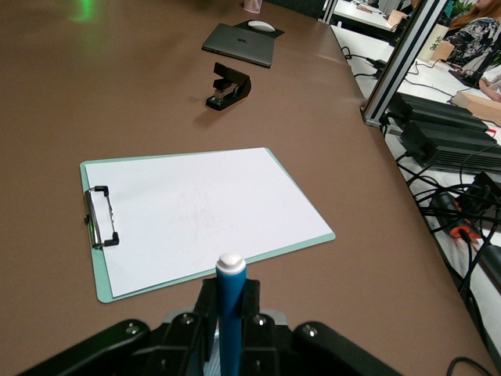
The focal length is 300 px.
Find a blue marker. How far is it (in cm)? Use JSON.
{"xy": [230, 266], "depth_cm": 14.5}
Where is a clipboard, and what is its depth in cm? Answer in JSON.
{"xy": [240, 164], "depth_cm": 50.7}
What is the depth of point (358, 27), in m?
2.331
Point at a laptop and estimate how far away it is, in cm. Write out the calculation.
Location: (228, 41)
Opposite edges: (209, 35), (272, 53)
Apparent size = sqrt((272 - 209)**2 + (53 - 35)**2) = 66 px
Physical size ~ 21.1 cm
Depth = focal length * physical size / apparent size = 300 * 21.1 / 66 = 95.9 cm
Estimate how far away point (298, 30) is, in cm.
139.4
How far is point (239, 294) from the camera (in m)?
0.148
